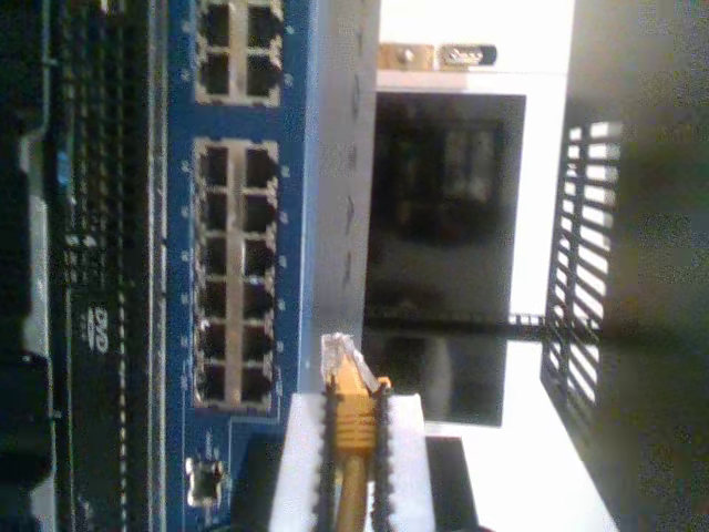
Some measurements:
Seen from the camera, which is farther off, the blue network switch at pixel (294, 221) or the surface at (645, 143)? surface at (645, 143)
Straight-line distance, the blue network switch at pixel (294, 221) to the surface at (664, 98), in cm? Number only. 22.9
How much more distant than the surface at (89, 249) is the surface at (664, 98), in cm? Number only. 13.9
